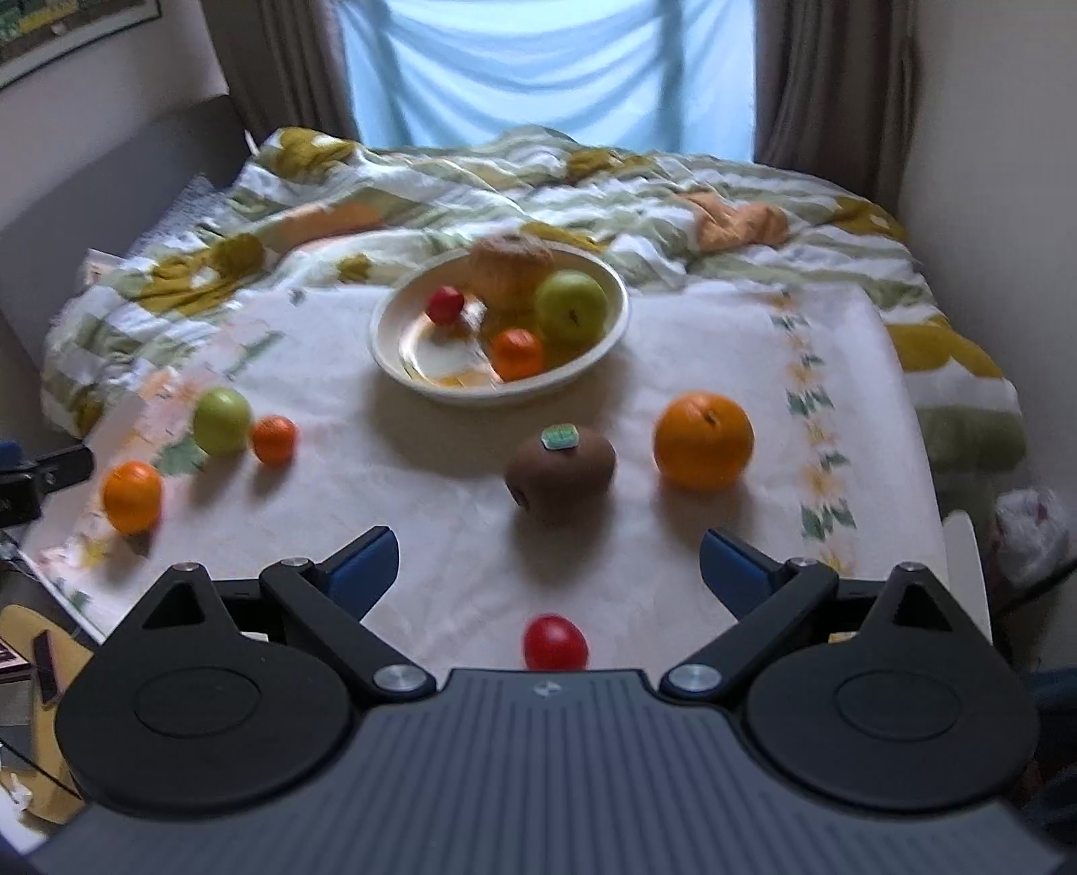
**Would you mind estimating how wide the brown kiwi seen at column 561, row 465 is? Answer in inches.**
Measured across, the brown kiwi seen at column 561, row 465 comes to 1.6 inches.

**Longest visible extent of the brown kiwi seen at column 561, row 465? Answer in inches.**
The estimated length of the brown kiwi seen at column 561, row 465 is 2.3 inches.

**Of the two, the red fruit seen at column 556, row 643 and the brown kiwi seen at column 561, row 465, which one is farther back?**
Comparing the red fruit seen at column 556, row 643 with the brown kiwi seen at column 561, row 465, the object at greater depth is the brown kiwi.

